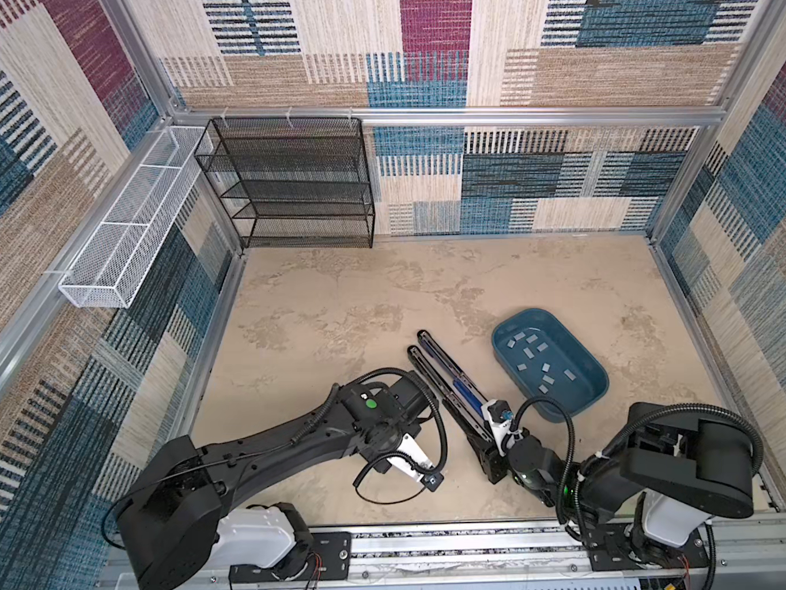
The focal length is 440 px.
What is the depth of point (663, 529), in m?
0.612
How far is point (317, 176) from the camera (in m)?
1.117
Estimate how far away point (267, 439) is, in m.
0.493
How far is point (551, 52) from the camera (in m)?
0.883
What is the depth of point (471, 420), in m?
0.877
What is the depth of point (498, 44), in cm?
86.7
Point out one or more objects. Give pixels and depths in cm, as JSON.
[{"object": "white wire mesh basket", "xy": [103, 273], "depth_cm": 71.2}, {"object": "aluminium mounting rail", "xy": [437, 566], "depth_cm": 74.3}, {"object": "black wire mesh shelf", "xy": [284, 182], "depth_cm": 112.3}, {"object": "teal plastic tray", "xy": [544, 356], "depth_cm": 99.3}]
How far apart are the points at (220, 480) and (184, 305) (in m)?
0.695
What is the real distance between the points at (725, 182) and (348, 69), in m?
0.860
